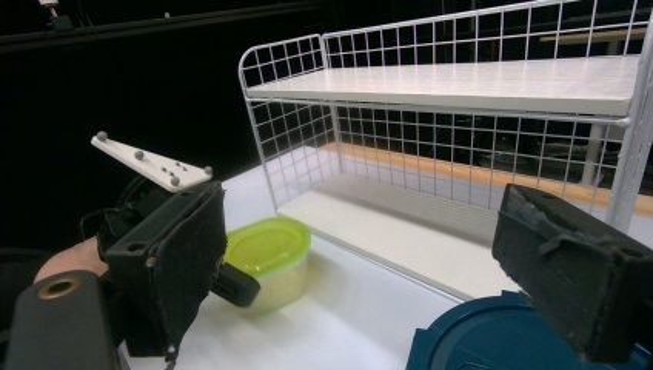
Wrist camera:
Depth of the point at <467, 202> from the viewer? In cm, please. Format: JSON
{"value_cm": 45.8}
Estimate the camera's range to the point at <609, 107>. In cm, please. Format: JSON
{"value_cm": 18.5}
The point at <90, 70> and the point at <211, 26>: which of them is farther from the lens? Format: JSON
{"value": "point at <211, 26>"}
